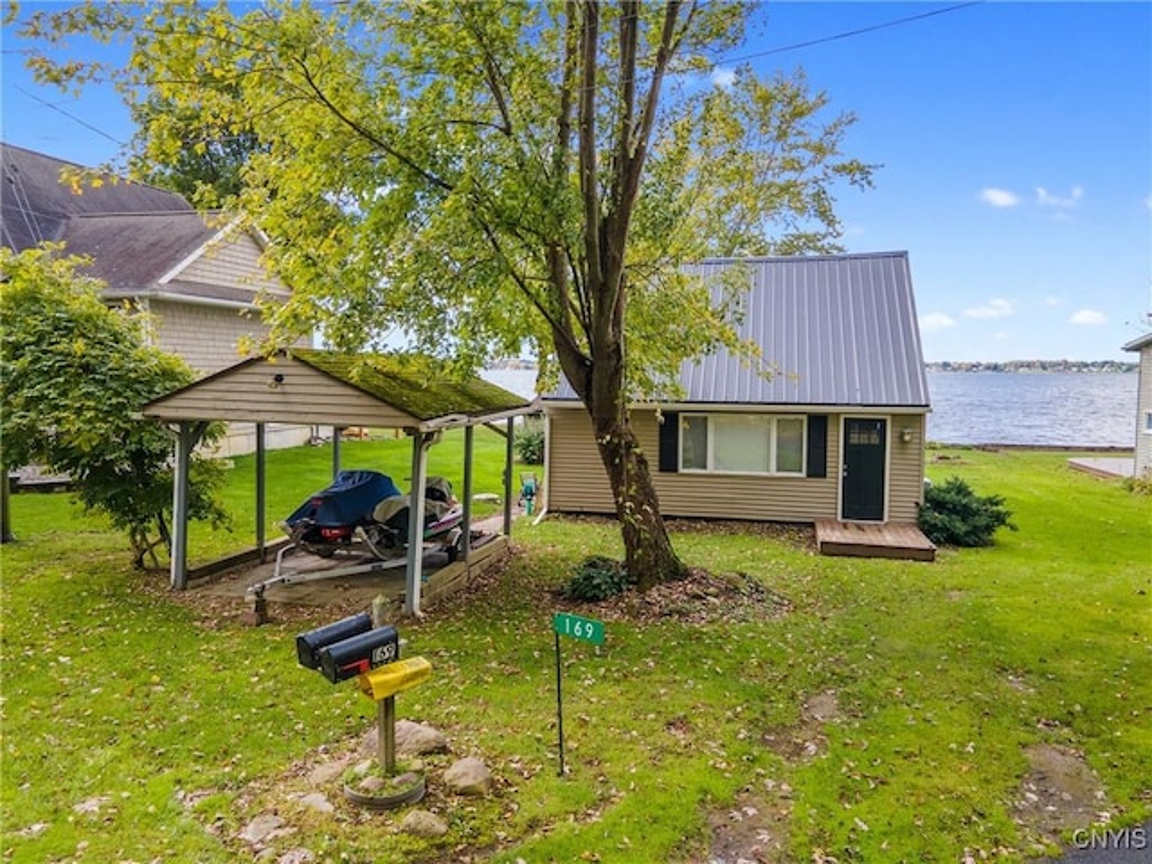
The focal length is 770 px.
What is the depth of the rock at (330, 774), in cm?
473.4
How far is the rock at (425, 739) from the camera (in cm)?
505.1
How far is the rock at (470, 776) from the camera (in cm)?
460.5
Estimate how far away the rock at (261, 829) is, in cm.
417.2
